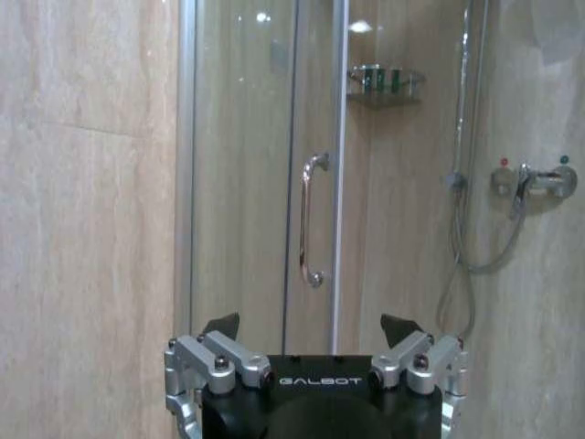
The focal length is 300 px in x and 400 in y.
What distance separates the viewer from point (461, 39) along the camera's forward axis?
100.0 cm

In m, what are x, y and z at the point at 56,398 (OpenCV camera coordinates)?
(-0.482, 0.261, 0.590)

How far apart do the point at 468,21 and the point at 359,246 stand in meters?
0.72

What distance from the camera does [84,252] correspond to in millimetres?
602

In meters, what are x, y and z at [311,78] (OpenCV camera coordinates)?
(0.024, -0.167, 0.444)

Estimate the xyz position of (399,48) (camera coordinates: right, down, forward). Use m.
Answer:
(0.421, -0.534, 1.181)

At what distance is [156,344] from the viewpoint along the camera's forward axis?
2.339ft

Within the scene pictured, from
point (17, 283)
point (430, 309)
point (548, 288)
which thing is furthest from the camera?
point (430, 309)

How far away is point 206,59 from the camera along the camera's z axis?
0.67m

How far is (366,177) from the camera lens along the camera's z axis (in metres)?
1.28

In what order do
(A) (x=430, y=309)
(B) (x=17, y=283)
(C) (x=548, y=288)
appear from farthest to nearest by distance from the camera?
1. (A) (x=430, y=309)
2. (C) (x=548, y=288)
3. (B) (x=17, y=283)

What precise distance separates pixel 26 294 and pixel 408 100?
1200mm

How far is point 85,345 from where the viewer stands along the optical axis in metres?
0.62

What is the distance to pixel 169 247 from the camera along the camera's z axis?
71.5 cm

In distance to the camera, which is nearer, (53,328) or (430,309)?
(53,328)

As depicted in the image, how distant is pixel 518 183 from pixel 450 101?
326mm

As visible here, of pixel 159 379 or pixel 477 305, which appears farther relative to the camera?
pixel 477 305

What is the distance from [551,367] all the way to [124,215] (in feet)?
3.86

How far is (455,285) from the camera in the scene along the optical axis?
3.372ft

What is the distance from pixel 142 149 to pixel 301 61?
0.42 meters

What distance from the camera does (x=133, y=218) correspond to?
659 millimetres

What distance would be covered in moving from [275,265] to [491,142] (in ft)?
2.80

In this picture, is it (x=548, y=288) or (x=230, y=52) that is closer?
(x=230, y=52)
